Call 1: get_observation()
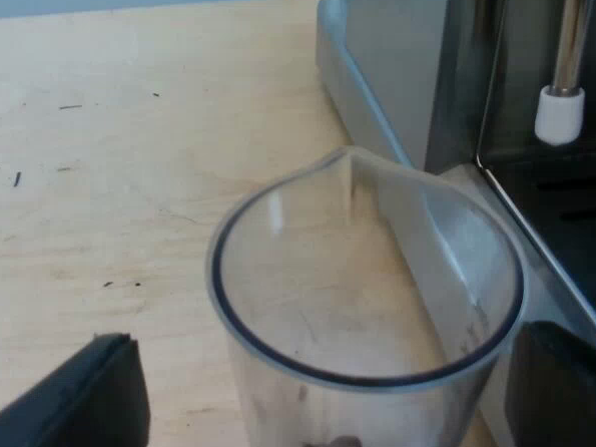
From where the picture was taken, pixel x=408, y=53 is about 22.0 cm away.
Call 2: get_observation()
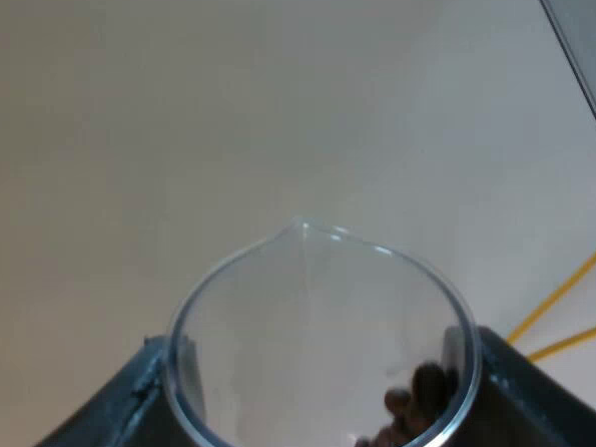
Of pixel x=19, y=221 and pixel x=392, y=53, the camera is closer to pixel x=19, y=221.
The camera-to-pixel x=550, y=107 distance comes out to 88.2 cm.
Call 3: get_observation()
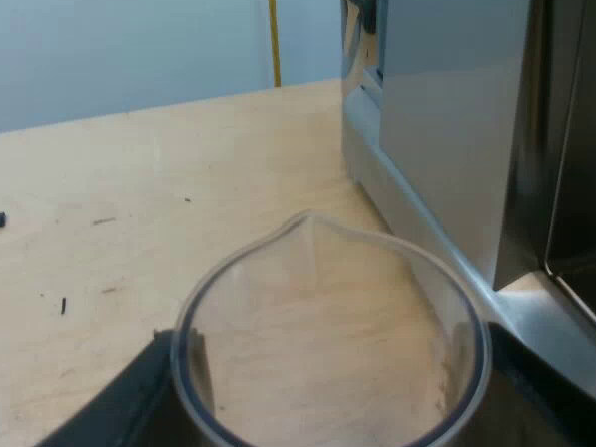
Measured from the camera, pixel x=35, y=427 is 24.6 cm away.
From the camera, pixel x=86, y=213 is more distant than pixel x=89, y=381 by 10.2 cm.
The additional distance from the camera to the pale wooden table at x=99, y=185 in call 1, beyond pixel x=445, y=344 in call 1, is 8.9 cm.
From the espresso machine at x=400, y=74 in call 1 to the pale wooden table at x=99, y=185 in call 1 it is 15.9 cm.
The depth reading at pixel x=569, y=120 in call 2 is 88.1 cm.
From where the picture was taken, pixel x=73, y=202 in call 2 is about 76.1 cm away.
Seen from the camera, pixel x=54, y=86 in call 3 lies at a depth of 86.8 cm.
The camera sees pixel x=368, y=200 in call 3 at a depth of 35.7 cm.
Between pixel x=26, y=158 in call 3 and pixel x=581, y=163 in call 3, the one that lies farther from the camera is pixel x=26, y=158 in call 3.
